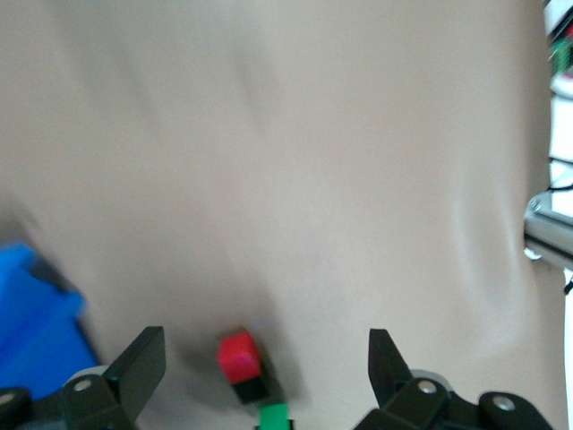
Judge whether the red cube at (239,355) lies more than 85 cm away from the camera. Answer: No.
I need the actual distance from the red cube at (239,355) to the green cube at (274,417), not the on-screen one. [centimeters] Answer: 12 cm.
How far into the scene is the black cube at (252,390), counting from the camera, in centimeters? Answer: 40 cm.
